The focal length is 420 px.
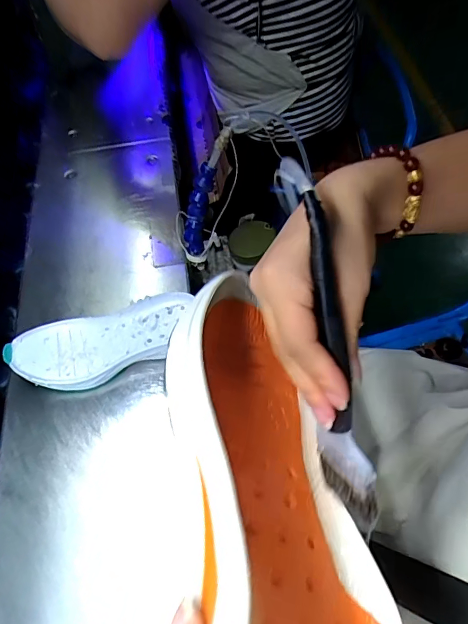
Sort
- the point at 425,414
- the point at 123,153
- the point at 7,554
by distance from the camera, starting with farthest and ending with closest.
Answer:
1. the point at 123,153
2. the point at 7,554
3. the point at 425,414

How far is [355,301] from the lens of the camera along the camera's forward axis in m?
0.213

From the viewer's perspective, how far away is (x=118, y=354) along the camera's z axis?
18.65 inches

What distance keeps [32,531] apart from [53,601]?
6.5 centimetres

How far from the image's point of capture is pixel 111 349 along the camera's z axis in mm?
478

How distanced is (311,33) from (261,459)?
0.652 meters

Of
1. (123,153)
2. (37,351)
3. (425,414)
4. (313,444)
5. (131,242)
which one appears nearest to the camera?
(313,444)

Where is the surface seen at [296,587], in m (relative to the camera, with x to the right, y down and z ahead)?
(0.028, 0.124, 0.187)

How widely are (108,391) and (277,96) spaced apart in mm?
552

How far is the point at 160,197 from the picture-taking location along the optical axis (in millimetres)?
619

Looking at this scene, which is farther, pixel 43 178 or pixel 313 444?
pixel 43 178

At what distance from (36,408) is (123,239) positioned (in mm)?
248

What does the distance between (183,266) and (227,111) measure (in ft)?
1.221

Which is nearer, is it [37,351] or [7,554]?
[7,554]

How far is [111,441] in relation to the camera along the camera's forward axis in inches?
17.25

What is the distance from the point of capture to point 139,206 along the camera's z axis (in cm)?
61.9

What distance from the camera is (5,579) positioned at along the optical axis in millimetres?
380

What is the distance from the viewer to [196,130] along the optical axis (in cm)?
82.8

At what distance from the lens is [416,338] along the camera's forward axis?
0.577 meters

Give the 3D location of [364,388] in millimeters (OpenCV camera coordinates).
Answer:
(135, 79, 430)

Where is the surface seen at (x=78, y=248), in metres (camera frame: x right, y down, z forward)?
(-0.212, -0.087, 0.566)

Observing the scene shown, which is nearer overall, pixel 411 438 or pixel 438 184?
pixel 438 184

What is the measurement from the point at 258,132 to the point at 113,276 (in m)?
0.407
